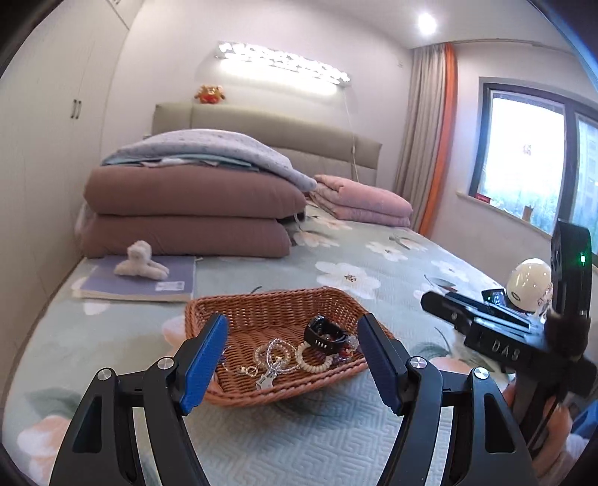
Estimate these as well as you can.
front-most of the wicker basket at (262,310), the point at (341,137): the wicker basket at (262,310)
lens-to-point at (148,183) distance: 461 millimetres
depth at the point at (348,69): 1590 millimetres
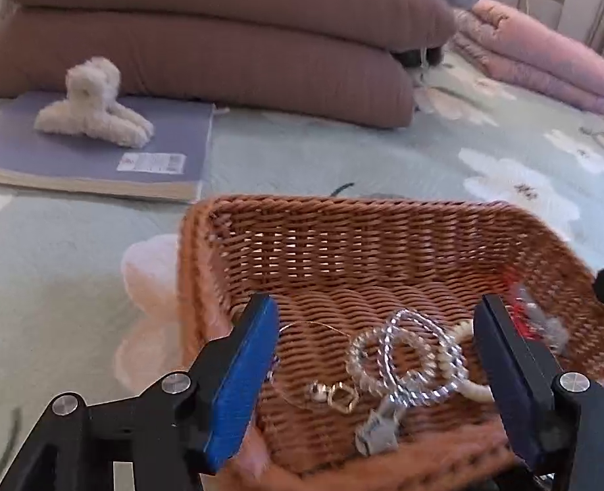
front-most of the point at (283,395), the point at (284,223): the point at (283,395)
lens-to-basket at (322,233) distance: 272 millimetres
depth at the point at (356,276): 289 millimetres
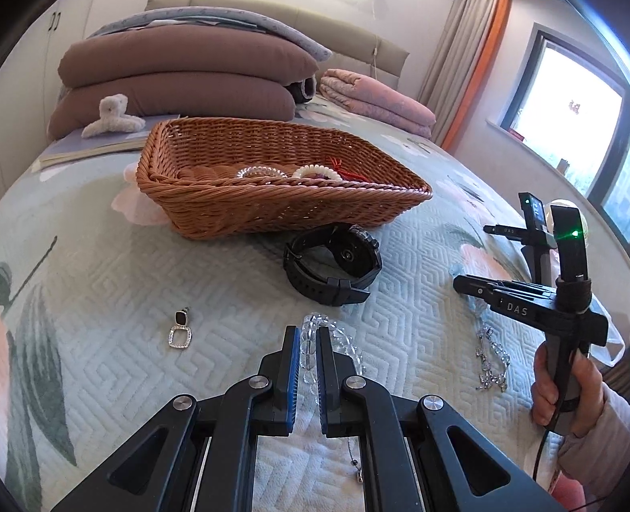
front-most of the point at (161,203), the black watch at (335,263): the point at (161,203)
lens-to-folded pink blanket at (375,99) distance: 1073 millimetres
depth at the wicker basket at (218,195): 132 millimetres
